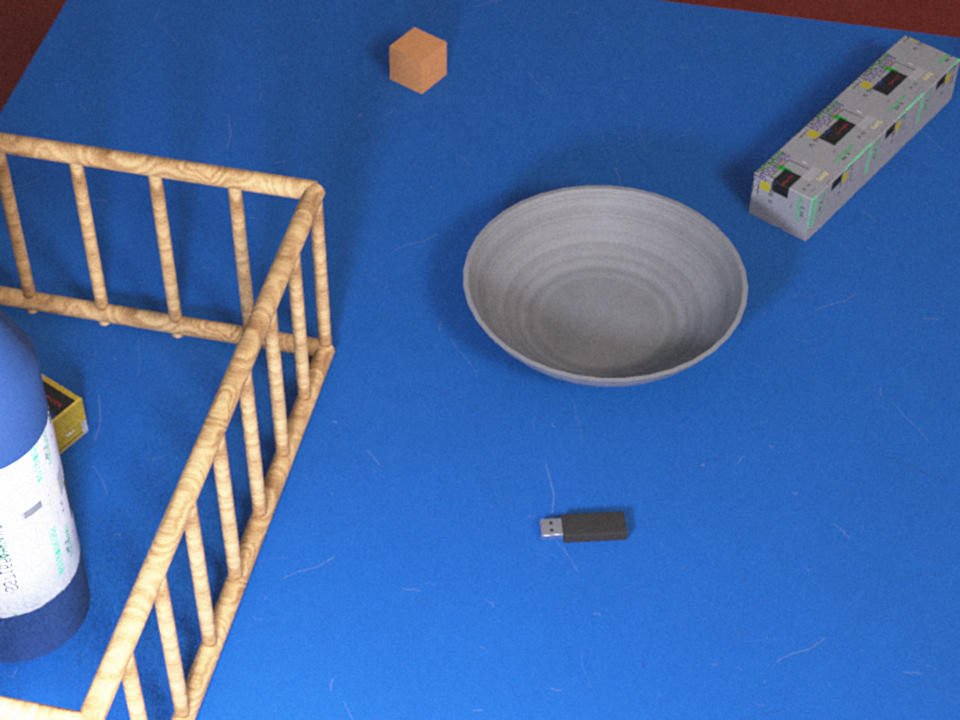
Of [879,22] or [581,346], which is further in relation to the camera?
[879,22]

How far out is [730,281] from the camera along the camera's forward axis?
118.8 cm

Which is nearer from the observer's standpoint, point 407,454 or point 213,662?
point 213,662

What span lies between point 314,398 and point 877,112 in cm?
43.9

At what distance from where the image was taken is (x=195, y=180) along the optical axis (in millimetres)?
1091

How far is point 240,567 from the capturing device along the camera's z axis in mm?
1041

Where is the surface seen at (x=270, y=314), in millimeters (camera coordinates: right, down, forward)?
(-110, -24, 1011)

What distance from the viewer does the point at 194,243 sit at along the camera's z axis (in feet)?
4.11

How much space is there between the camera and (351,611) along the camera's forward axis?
1.05m

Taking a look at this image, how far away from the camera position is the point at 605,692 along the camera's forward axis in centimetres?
101.4

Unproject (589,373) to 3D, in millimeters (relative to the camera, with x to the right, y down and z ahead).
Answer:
(66, 8, 1168)

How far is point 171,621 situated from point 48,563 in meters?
0.10

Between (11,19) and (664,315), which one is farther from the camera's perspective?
(11,19)

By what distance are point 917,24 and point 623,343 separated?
1393 millimetres

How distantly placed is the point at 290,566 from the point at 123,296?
0.805ft

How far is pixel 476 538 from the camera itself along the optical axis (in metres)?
1.08

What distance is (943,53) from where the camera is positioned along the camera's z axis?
1.34m
